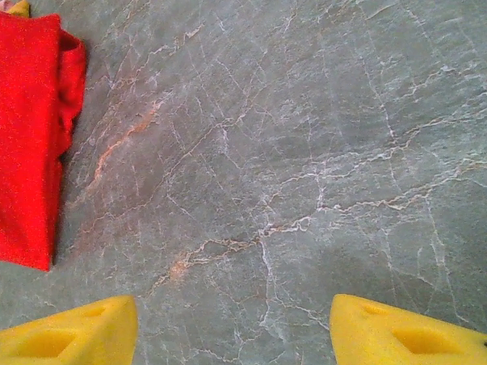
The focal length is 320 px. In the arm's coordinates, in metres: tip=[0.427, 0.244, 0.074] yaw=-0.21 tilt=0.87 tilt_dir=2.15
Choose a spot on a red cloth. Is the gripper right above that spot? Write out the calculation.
Red cloth: at (27, 62)
Where the gripper would land: (311, 285)
Gap right in the image ≈ -0.214 m
Gap up in the image ≈ 0.154 m
Image right, in the arm's axes = (cos(yaw), sin(yaw)) = (cos(-0.21), sin(-0.21)) = (0.978, -0.208)
Image up, in the arm's axes = (-sin(yaw), cos(yaw)) = (0.208, 0.978)
Move = gap right · image right + gap up · image up = -0.214 · (0.978, -0.208) + 0.154 · (0.208, 0.978) = (-0.177, 0.195) m
New position = tip + move = (0.427, 0.244) + (-0.177, 0.195) = (0.250, 0.439) m
Length of the move = √((-0.177)² + 0.195²) = 0.263 m
Lined up (within 0.02 m)? 0.263 ≥ 0.02, so no
